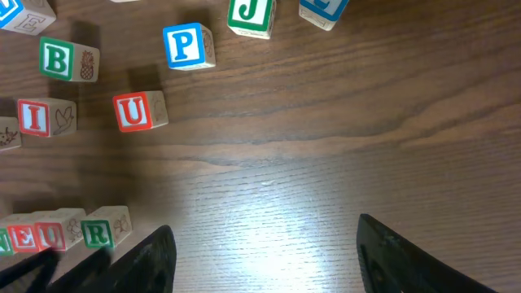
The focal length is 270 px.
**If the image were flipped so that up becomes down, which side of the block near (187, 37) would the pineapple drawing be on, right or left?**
left

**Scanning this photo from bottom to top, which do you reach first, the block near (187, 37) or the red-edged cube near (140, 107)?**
the red-edged cube

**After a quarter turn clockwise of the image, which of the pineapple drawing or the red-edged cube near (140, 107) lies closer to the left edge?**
the red-edged cube

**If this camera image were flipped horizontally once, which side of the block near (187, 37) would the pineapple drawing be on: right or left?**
right

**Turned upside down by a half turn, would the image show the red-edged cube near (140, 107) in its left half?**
no

